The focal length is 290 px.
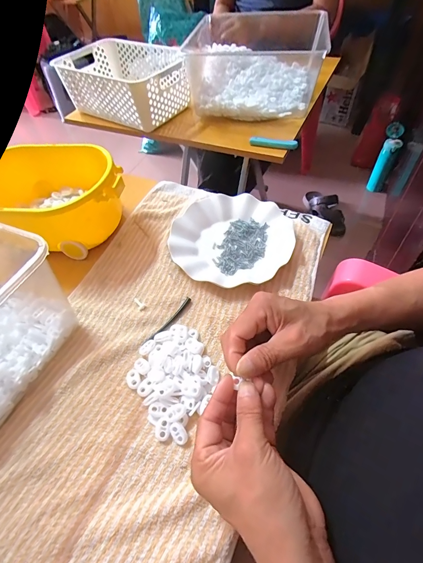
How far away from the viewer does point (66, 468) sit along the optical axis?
0.296 m

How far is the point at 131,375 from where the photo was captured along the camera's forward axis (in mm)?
341

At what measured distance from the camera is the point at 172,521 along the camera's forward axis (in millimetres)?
264

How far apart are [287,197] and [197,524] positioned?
1.216 m

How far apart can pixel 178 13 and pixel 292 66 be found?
2.668 feet

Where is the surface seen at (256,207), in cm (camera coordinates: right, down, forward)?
(7.4, -12.1, 48.3)

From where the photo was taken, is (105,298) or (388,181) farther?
(388,181)

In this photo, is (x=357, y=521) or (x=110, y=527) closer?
(x=357, y=521)

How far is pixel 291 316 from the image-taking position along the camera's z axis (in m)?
0.277

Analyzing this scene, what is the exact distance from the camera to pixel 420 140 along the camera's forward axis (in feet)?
3.586

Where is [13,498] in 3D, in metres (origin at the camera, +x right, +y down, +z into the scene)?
(-0.192, 0.210, 0.285)

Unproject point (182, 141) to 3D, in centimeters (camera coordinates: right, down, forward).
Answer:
(-6.7, -32.1, 67.5)

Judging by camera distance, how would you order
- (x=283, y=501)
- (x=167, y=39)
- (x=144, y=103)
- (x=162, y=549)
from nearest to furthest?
(x=283, y=501), (x=162, y=549), (x=144, y=103), (x=167, y=39)

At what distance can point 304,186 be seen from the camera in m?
1.289

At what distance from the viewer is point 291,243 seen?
0.423m

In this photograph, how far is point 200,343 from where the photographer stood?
0.356m

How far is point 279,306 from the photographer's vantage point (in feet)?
0.919

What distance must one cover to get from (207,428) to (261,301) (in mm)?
122

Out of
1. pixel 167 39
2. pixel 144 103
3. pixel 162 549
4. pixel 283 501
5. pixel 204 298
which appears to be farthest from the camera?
pixel 167 39

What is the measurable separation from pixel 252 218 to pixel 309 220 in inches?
3.67

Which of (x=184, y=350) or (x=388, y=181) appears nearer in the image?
(x=184, y=350)

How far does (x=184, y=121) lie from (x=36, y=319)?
632 mm

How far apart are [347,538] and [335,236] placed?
105.2 centimetres
